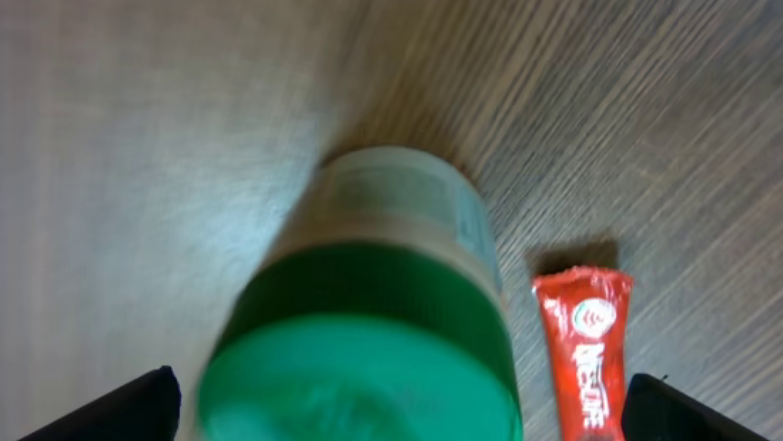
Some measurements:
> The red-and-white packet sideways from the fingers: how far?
Right: 64 millimeters.
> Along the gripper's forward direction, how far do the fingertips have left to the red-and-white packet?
About 65 millimeters.
